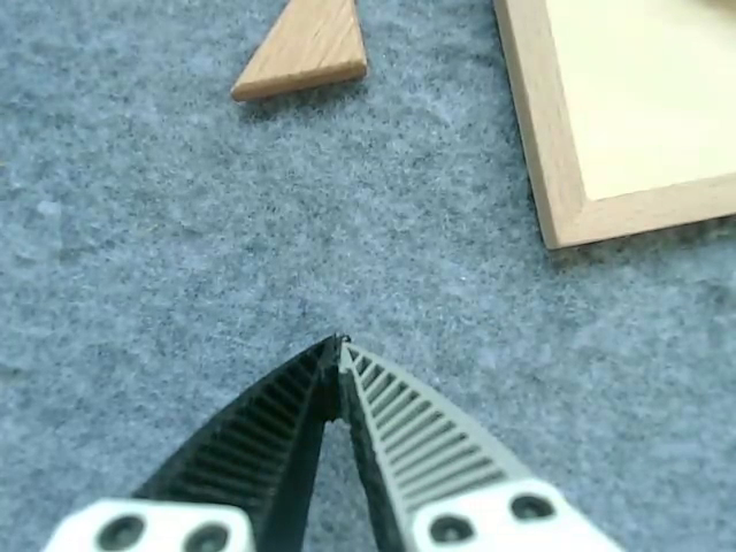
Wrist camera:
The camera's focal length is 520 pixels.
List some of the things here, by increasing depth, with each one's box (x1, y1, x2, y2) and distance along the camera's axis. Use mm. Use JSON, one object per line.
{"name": "wooden triangular block", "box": [231, 0, 367, 101], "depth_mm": 127}
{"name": "wooden tray", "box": [496, 0, 736, 248], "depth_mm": 133}

